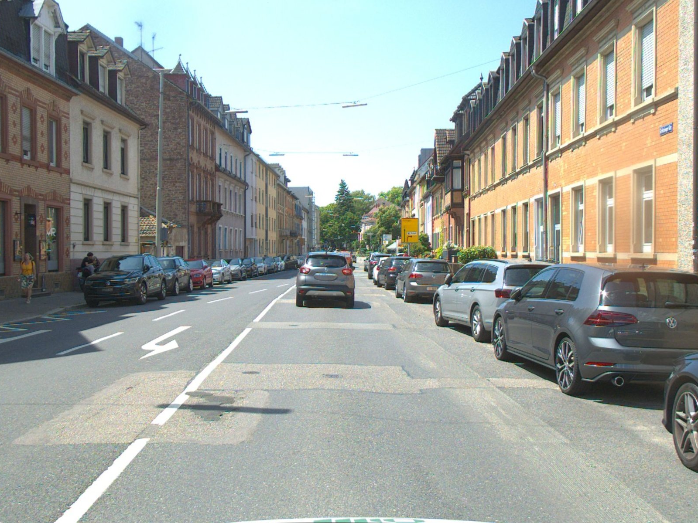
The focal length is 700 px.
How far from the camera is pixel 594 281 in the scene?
7937 mm

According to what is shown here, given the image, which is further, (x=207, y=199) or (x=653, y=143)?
(x=207, y=199)

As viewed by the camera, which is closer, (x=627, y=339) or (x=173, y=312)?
(x=627, y=339)

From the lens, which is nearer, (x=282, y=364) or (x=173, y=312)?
(x=282, y=364)

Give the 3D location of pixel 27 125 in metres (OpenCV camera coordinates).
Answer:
(-11.68, -4.70, 25.26)

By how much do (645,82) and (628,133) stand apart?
120 cm

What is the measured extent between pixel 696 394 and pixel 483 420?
1890 millimetres

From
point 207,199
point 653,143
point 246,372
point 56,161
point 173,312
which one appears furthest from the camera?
point 207,199

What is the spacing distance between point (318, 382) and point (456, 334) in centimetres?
585

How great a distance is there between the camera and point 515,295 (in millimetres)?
9912

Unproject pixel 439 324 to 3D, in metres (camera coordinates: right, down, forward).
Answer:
(1.98, 1.31, 15.37)

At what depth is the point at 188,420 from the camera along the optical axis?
629cm

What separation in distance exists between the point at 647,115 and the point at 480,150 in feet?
78.9

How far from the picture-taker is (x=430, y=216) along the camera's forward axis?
7394 centimetres

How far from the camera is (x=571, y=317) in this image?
8160 millimetres

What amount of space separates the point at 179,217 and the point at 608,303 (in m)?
42.6

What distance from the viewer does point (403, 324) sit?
1527 centimetres

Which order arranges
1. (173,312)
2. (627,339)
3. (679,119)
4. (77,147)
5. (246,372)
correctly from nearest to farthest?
(627,339), (246,372), (679,119), (173,312), (77,147)

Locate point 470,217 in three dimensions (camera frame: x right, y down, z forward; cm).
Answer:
(755, -263, 4406)

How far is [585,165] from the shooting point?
810 inches

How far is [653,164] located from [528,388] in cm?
980

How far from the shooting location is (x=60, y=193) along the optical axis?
2779cm

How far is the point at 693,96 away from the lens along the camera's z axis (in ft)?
45.9
